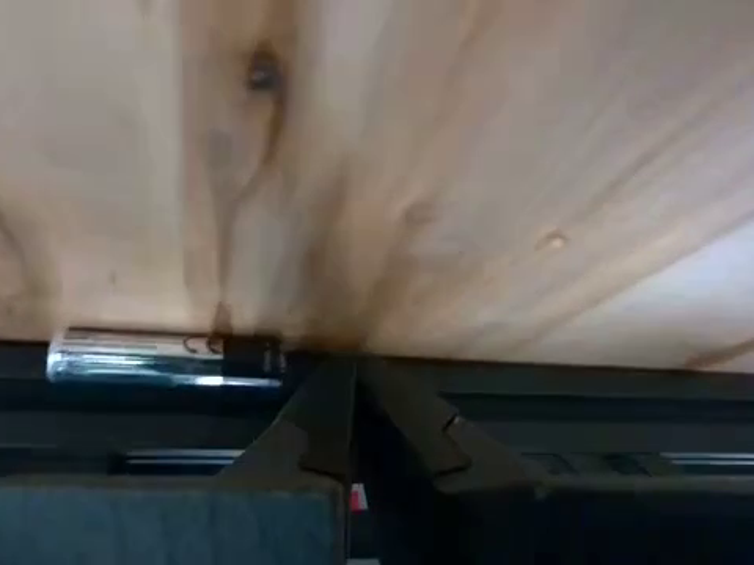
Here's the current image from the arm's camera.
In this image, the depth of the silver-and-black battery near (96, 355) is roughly 9.2 cm.
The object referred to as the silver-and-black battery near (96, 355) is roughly 4.3 cm long.
